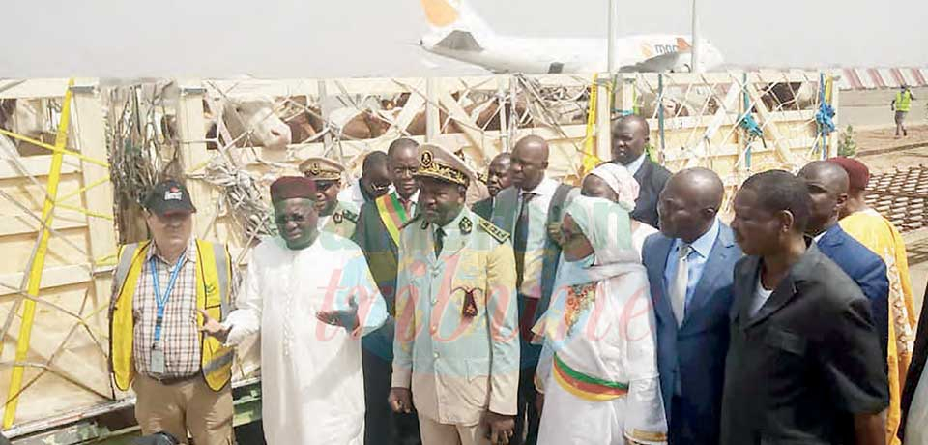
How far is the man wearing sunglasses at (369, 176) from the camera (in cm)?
374.8
